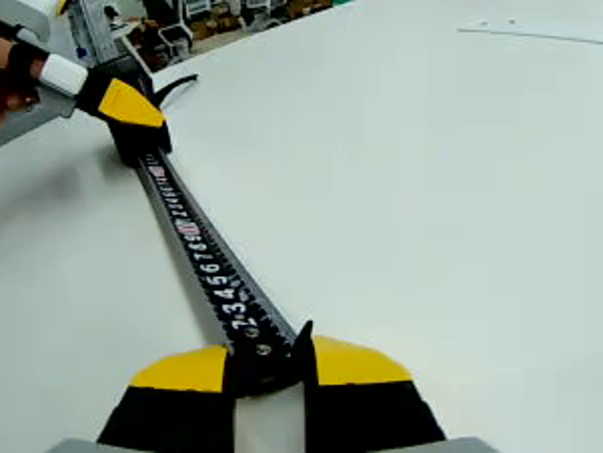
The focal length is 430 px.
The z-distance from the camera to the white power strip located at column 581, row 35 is 318mm.
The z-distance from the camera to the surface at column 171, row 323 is 166mm.
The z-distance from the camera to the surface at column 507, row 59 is 319mm.
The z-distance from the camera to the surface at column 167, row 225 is 233mm.
